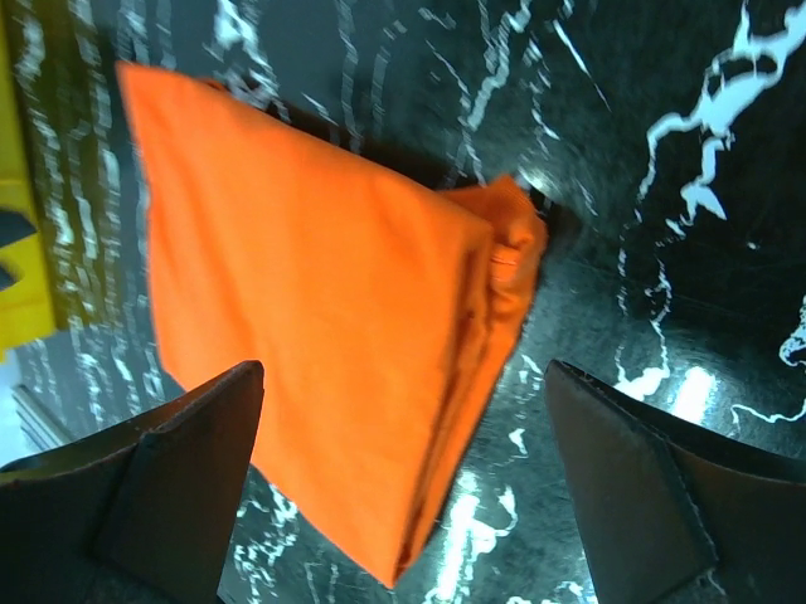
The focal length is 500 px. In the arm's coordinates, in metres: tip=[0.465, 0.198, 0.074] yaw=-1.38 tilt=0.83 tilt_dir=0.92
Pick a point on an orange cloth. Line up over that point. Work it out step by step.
Orange cloth: at (375, 290)
Where the gripper would land: (469, 333)
Offset right in the picture ~ -0.036 m
Offset up in the picture ~ 0.012 m
Picture right, in the arm's axes = (cos(yaw), sin(yaw)) = (cos(-1.38), sin(-1.38)) = (0.190, -0.982)
Picture up, in the arm's axes = (-sin(yaw), cos(yaw)) = (0.982, 0.190)
Move = offset right * picture right + offset up * picture up = -0.036 * (0.190, -0.982) + 0.012 * (0.982, 0.190) = (0.005, 0.038) m
Target = tip + move = (0.465, 0.198) + (0.005, 0.038) = (0.470, 0.236) m
Length of the move = sqrt(0.005**2 + 0.038**2) = 0.038 m
Lined up before moving (within 0.02 m)? 0.038 >= 0.02, so no
